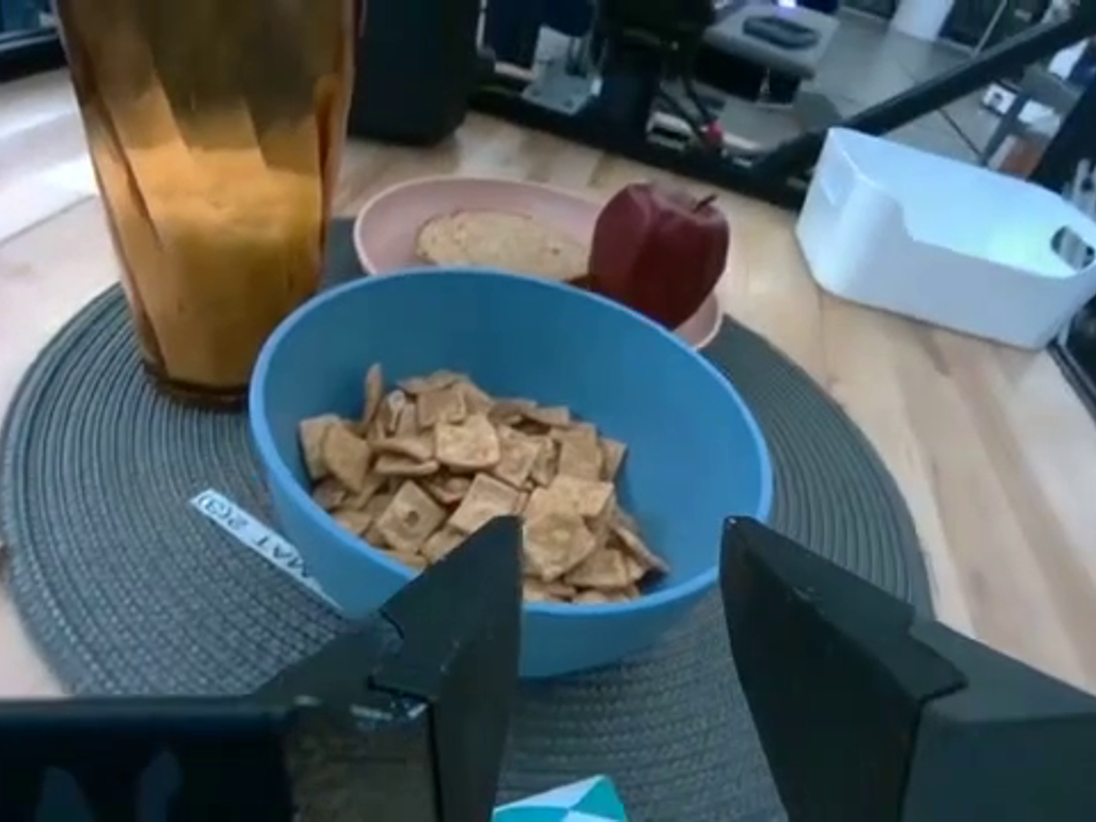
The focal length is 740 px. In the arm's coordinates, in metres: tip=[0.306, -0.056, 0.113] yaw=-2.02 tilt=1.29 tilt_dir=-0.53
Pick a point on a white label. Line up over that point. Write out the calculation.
White label: pixel (213, 503)
Going straight down, the gripper lands: below the image
Error right in the image ≈ -0.097 m
Error up in the image ≈ 0.105 m
Image right, in the arm's axes = (cos(yaw), sin(yaw)) = (cos(-2.02), sin(-2.02)) = (-0.434, -0.901)
Image up, in the arm's axes = (-sin(yaw), cos(yaw)) = (0.901, -0.434)
Move = error right · image right + error up · image up = -0.097 · (-0.434, -0.901) + 0.105 · (0.901, -0.434) = (0.137, 0.042) m
Goal = tip + move = (0.306, -0.056) + (0.137, 0.042) = (0.443, -0.014) m
Distance to move = √(0.137² + 0.042²) = 0.143 m
Lined up already (within 0.02 m)? 0.143 ≥ 0.02, so no
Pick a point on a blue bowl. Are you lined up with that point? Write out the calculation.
Blue bowl: pixel (546, 343)
Going straight down, the gripper lands: below the image
Error right in the image ≈ 0.003 m
Error up in the image ≈ 0.166 m
Image right, in the arm's axes = (cos(yaw), sin(yaw)) = (cos(-2.02), sin(-2.02)) = (-0.434, -0.901)
Image up, in the arm's axes = (-sin(yaw), cos(yaw)) = (0.901, -0.434)
Move = error right · image right + error up · image up = 0.003 · (-0.434, -0.901) + 0.166 · (0.901, -0.434) = (0.148, -0.075) m
Goal = tip + move = (0.306, -0.056) + (0.148, -0.075) = (0.454, -0.131) m
Distance to move = √(0.148² + (-0.075)²) = 0.166 m
Lined up (within 0.02 m)? 0.166 ≥ 0.02, so no
